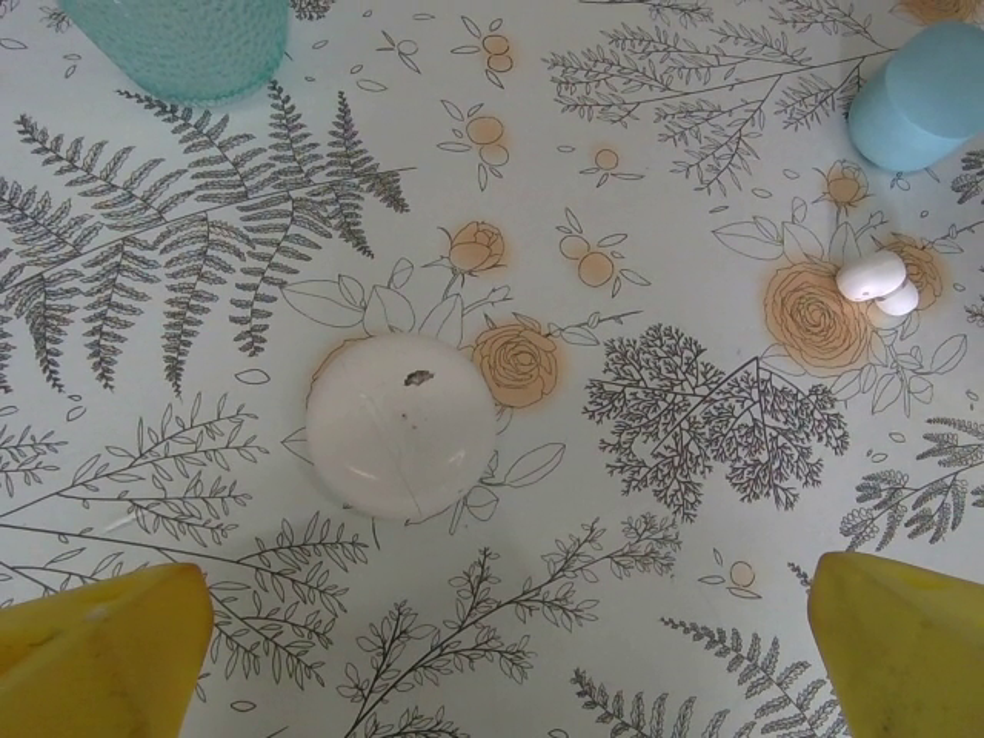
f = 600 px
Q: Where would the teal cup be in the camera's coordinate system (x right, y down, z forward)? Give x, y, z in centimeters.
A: (-8.4, -8.9, 16.0)
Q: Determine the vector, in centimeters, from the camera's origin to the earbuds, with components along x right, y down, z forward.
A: (12.2, -3.0, 19.3)
